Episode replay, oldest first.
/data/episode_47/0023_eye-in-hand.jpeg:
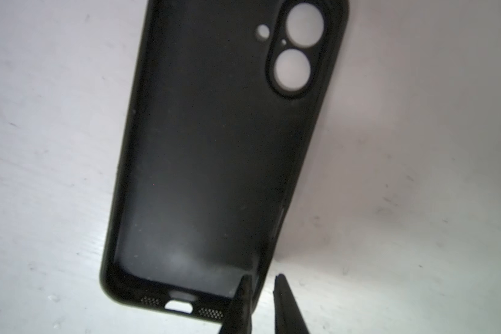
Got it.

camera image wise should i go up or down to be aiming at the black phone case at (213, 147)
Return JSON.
{"answer": "up"}

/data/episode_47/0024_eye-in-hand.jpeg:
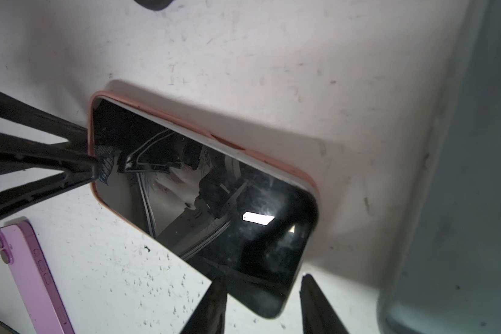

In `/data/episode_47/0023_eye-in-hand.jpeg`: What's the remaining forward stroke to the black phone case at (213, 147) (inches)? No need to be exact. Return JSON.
{"answer_in": 1}

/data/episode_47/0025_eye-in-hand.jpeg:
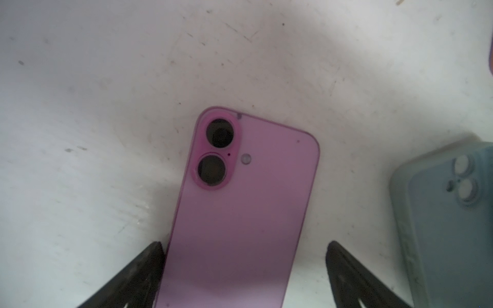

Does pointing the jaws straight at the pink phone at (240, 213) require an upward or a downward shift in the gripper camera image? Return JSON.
{"answer": "up"}

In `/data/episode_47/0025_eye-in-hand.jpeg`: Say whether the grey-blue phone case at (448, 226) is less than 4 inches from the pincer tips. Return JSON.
{"answer": false}

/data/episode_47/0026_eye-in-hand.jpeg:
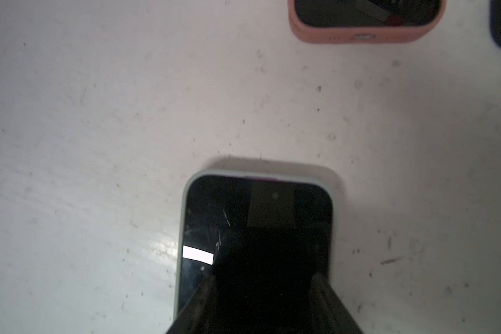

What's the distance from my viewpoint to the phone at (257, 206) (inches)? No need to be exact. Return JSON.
{"answer_in": 4}

